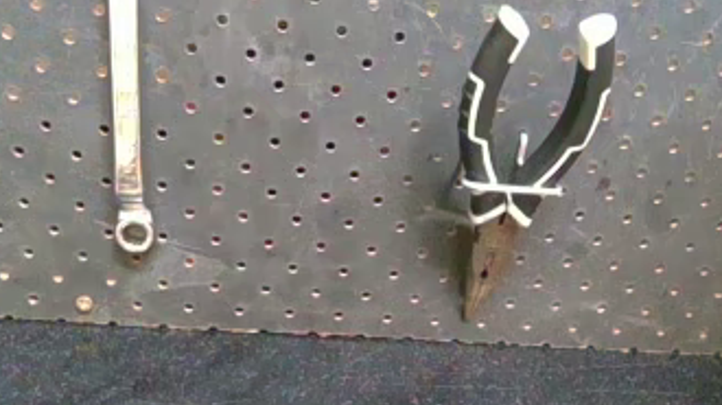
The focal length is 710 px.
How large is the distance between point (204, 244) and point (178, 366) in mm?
63

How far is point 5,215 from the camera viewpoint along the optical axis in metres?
0.344

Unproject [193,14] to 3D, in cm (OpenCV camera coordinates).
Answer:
(-7.4, -8.2, 31.8)

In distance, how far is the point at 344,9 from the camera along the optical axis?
1.058 ft

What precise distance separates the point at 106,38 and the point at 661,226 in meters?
0.287

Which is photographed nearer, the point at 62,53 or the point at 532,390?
the point at 62,53

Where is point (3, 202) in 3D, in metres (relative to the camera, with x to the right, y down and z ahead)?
(-0.175, 0.000, 0.341)

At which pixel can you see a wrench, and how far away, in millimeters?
(121,60), 320 millimeters

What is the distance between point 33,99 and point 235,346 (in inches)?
6.07

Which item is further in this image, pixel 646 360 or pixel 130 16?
pixel 646 360

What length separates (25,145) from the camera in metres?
0.332

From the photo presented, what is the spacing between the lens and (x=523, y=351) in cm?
38.5

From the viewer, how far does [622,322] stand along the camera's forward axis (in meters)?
0.393

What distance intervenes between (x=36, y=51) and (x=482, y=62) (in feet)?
0.641

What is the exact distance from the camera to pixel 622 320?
0.393m

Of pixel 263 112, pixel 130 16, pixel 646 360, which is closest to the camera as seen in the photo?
pixel 130 16

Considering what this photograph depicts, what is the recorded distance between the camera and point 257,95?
0.333m

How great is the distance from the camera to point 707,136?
35.6cm
